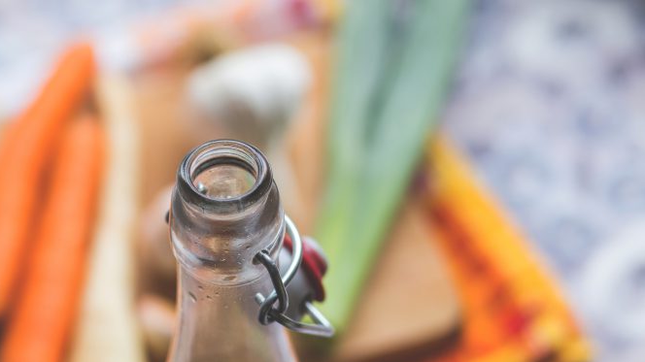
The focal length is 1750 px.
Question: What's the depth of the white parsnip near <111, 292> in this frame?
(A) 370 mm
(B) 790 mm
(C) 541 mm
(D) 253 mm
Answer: (B)

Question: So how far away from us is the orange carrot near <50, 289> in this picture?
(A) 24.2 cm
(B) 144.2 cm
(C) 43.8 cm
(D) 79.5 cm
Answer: (D)

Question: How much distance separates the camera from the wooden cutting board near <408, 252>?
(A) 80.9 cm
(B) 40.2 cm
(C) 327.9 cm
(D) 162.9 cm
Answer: (A)

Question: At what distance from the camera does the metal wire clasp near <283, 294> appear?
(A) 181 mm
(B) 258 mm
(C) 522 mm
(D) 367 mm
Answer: (C)

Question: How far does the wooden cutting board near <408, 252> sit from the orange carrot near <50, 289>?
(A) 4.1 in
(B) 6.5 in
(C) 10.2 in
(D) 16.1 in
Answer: (B)

